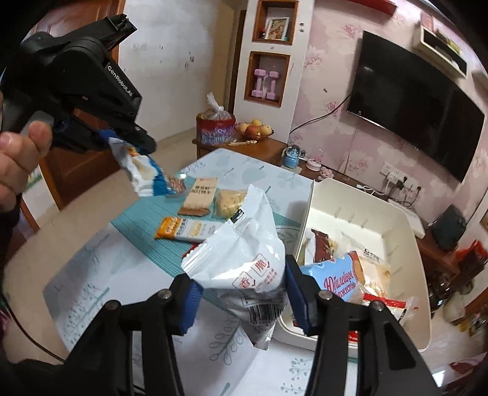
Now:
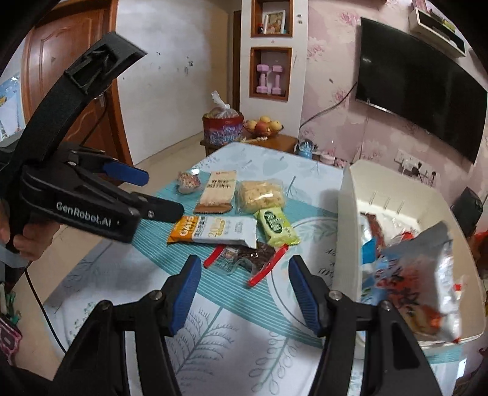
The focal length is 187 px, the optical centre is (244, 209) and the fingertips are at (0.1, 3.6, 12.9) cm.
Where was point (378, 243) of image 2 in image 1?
[320, 259]
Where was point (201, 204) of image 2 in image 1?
[184, 207]
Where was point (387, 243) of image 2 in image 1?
[333, 259]
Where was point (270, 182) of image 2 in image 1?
[244, 192]
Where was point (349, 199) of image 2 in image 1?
[306, 214]
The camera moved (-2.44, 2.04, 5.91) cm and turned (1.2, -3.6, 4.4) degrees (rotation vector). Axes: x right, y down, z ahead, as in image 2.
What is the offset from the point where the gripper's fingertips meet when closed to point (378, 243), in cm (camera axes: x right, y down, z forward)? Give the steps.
Same point in image 1: (320, 259)
Lens distortion: too large to triangulate
Estimated depth: about 19.7 cm
Right of the camera: about 17.6 cm
Down from the camera: about 4.5 cm
From the fingertips = (right, down, depth) - fingertips = (17.6, 4.5, 19.7) - (0.1, 3.6, 12.9) = (17.5, 0.9, 6.8) cm
Between the fingers? no
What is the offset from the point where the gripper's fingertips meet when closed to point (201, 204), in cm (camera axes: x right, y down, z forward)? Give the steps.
Same point in image 1: (184, 207)
Lens distortion: small
Without the rotation = (184, 207) rotated by (-1.2, 3.6, -4.4) degrees = (197, 215)
Parallax in y = 215 - 204 = 11 px
Pixels from centre = 215 - 209 = 6 px
Depth = (focal length * move down - pixels from centre * move ahead) / parallax = (187 * 2.04 - 6 * 5.91) / 11 = (381.48 - 35.46) / 11 = 346.02 / 11 = 31.5 cm
Right of the camera: about -7.4 cm
Down from the camera: about -0.9 cm
From the fingertips = (right, down, depth) - fingertips = (-7.4, -0.9, 31.5) - (0.1, 3.6, 12.9) = (-7.5, -4.5, 18.6) cm
Between the fingers? no
